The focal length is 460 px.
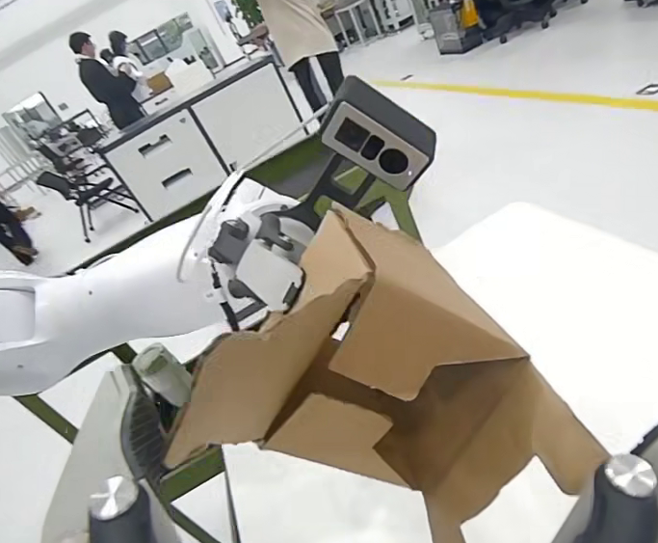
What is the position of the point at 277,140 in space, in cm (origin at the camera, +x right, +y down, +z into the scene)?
(-20.1, -46.1, 180.7)

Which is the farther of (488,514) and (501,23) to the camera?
(501,23)

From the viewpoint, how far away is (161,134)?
172.1cm

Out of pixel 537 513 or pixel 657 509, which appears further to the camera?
pixel 537 513

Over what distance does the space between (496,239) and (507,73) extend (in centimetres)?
333.5

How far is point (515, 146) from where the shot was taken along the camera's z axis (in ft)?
8.274

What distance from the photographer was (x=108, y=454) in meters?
0.094

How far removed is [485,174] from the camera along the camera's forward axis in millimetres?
2417

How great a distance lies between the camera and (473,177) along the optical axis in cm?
244.1

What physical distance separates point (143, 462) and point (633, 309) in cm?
53.1

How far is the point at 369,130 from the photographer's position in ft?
0.848

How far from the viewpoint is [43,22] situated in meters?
5.774

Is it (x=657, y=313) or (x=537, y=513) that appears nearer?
(x=537, y=513)

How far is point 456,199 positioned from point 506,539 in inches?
82.81

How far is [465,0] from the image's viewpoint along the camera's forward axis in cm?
431.8

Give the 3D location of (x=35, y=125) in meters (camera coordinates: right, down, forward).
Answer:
(-3.102, -1.489, 5.386)

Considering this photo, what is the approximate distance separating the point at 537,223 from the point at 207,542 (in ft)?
3.008

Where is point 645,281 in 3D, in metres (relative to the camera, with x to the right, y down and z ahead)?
(0.361, 0.009, 0.497)

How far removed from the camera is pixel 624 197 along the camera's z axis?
5.670 ft

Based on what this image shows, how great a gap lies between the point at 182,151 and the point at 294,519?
1.512 meters

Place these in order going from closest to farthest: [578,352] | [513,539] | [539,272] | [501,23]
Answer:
[513,539] → [578,352] → [539,272] → [501,23]

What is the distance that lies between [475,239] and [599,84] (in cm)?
261.1

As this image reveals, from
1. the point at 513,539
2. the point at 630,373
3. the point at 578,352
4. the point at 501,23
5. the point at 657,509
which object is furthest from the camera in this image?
the point at 501,23
